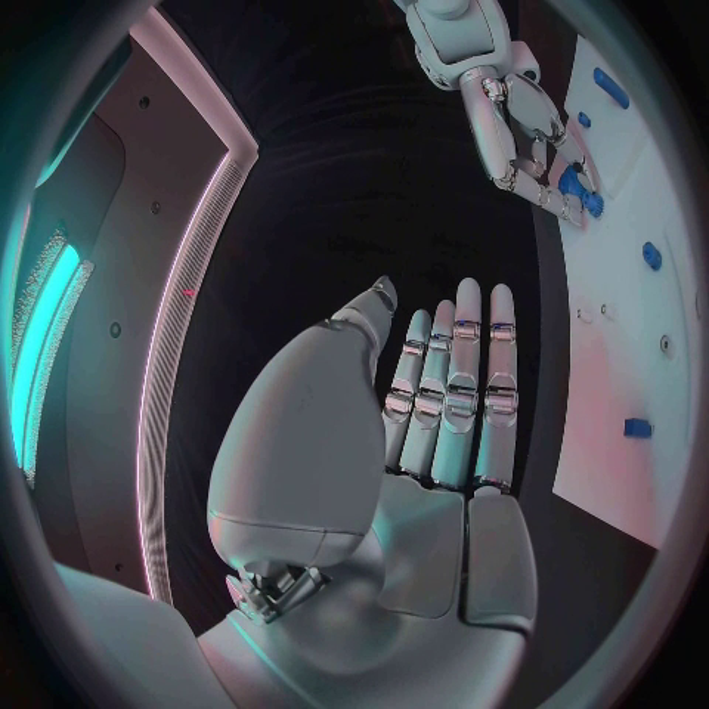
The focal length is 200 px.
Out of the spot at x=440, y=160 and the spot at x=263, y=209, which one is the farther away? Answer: The spot at x=263, y=209, I'd say.
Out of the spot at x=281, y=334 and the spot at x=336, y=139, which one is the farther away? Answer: The spot at x=336, y=139, I'd say.
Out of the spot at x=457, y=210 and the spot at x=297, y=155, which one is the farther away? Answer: The spot at x=297, y=155, I'd say.
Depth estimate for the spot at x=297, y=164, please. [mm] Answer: The spot at x=297, y=164 sits about 973 millimetres away.
